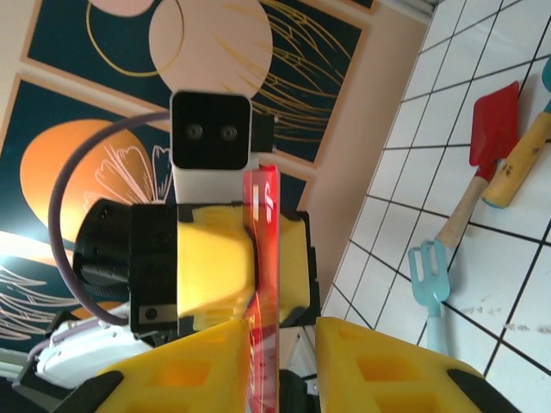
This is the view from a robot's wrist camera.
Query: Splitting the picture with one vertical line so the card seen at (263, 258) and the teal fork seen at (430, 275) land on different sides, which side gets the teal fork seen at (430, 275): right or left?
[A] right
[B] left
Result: [A] right
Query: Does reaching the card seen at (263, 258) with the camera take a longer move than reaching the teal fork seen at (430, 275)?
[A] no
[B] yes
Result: [A] no
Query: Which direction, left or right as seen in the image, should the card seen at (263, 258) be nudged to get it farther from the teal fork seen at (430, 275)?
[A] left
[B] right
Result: [A] left
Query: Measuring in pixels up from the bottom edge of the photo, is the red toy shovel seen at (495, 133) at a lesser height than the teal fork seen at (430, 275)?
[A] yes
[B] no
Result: [B] no
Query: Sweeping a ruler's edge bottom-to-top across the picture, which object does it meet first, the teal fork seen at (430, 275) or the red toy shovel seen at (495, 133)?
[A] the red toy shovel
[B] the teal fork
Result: [B] the teal fork
